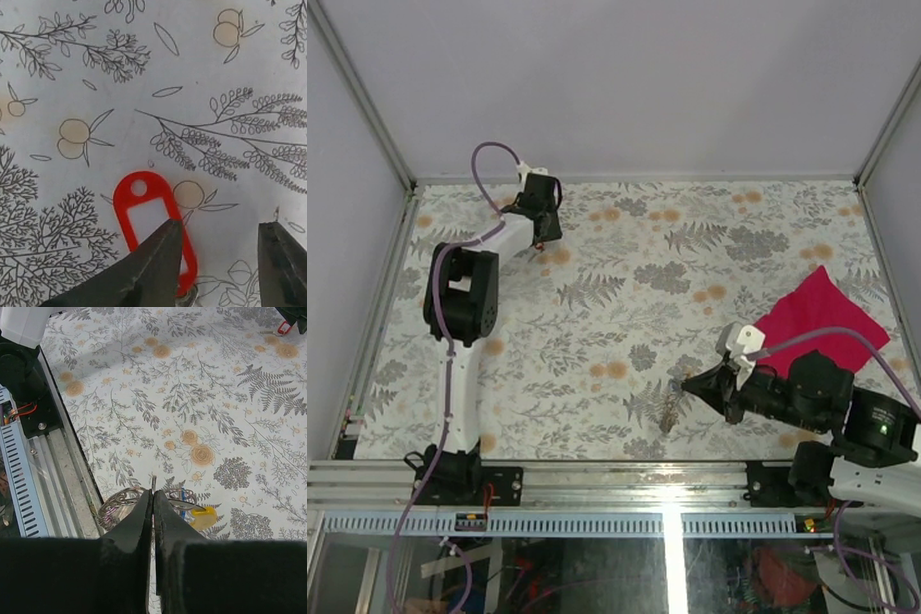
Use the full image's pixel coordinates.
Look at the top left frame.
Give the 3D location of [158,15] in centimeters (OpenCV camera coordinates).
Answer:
(0.2, -4.9, 15.7)

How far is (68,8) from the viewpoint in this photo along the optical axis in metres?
0.161

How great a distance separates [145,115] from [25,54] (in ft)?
0.158

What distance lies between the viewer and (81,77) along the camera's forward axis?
16.2cm

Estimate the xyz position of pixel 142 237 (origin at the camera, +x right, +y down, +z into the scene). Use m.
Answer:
(-0.004, 0.032, 0.160)

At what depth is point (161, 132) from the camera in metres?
0.159

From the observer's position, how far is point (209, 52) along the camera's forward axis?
0.155 m

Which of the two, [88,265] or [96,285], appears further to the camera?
[88,265]

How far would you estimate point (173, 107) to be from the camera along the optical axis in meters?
0.158

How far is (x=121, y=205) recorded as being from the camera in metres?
0.161

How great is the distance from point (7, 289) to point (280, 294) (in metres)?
0.117

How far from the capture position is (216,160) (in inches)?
6.16

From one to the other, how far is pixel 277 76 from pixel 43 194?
9.7 centimetres

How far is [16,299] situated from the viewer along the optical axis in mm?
170

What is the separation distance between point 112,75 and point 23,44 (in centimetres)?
3.4

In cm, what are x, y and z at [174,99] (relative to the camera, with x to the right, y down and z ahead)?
(0.8, -2.0, 15.8)

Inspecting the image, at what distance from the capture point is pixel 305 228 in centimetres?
15.3

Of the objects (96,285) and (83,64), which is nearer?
(96,285)

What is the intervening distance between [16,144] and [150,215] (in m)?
0.056

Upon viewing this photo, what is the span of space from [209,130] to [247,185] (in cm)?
2.5
